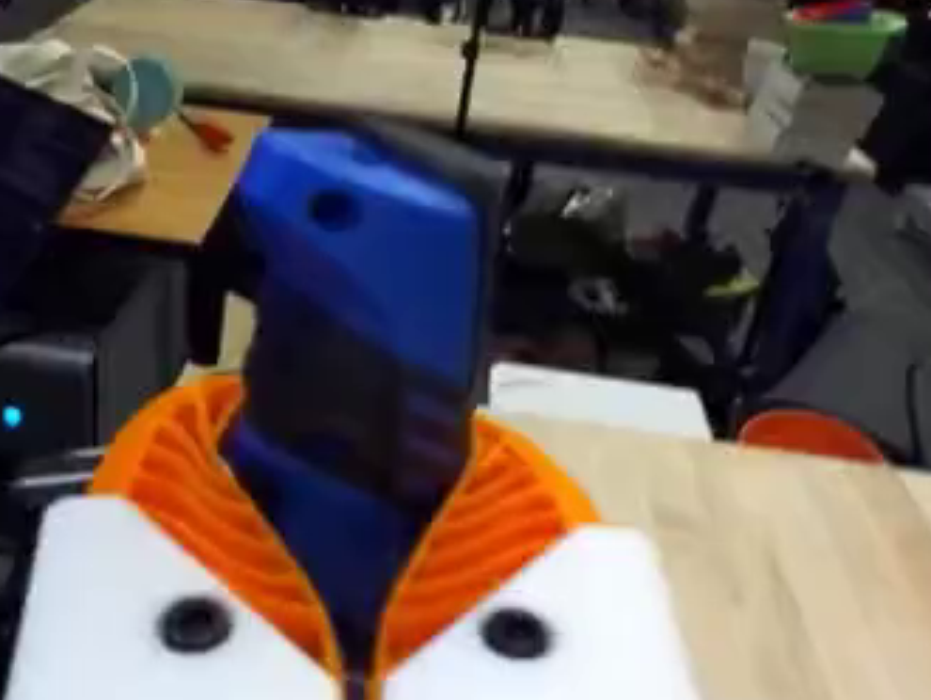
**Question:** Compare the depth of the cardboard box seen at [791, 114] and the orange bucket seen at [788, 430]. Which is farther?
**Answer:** the cardboard box

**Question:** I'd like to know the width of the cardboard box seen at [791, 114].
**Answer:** ~15.5 centimeters

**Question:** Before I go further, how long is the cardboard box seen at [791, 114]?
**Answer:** ~22.9 centimeters

